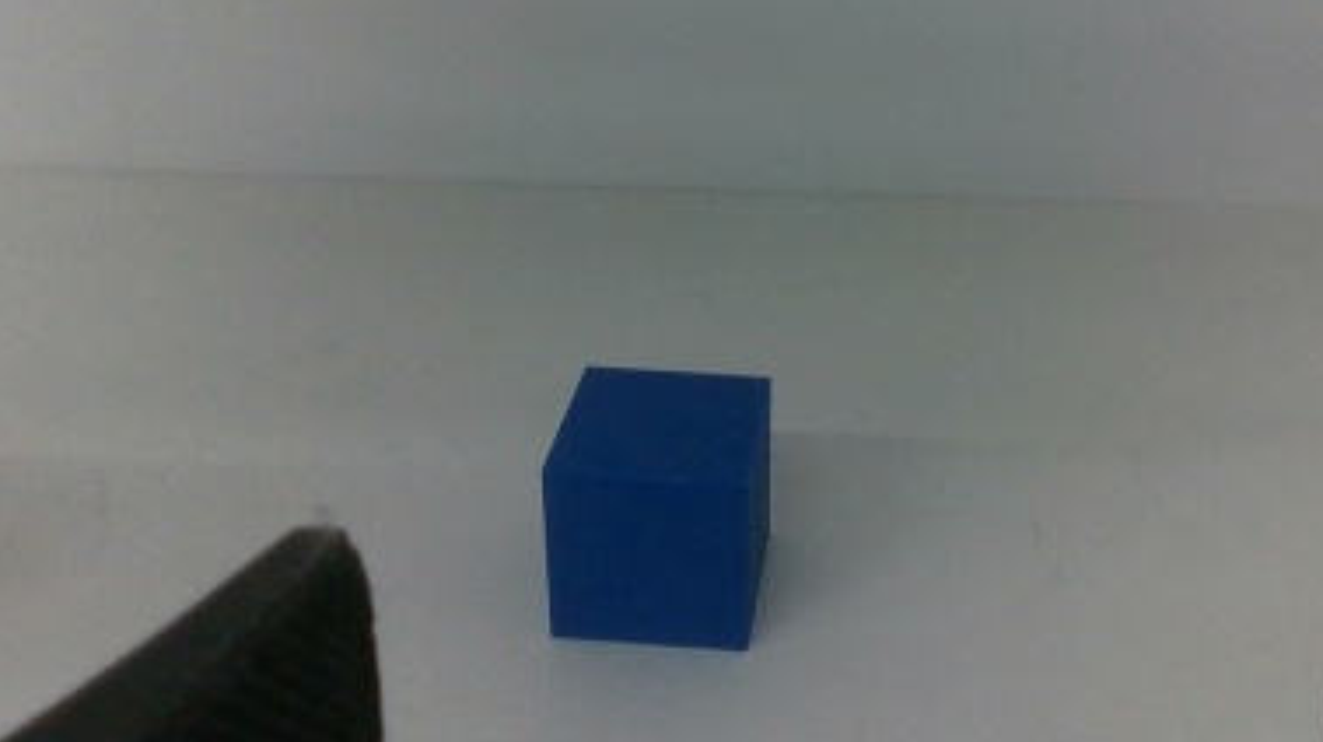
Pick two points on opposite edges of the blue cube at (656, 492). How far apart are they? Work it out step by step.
Actual span ≈ 6.8 cm
Edge pixels: (648, 642), (663, 373)
Span in pixels = √((663 - 648)² + (642 - 373)²) = 269 px
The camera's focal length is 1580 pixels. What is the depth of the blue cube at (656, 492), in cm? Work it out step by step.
Depth = focal length × actual span / span in pixels = 1580 × 6.8 / 269 = 39.9 cm
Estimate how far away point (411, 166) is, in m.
0.664
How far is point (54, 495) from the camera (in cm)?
45.5
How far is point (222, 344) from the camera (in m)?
0.538
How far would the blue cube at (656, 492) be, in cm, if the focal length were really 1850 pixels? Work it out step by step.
Depth = focal length × actual span / span in pixels = 1850 × 6.8 / 269 = 46.8 cm
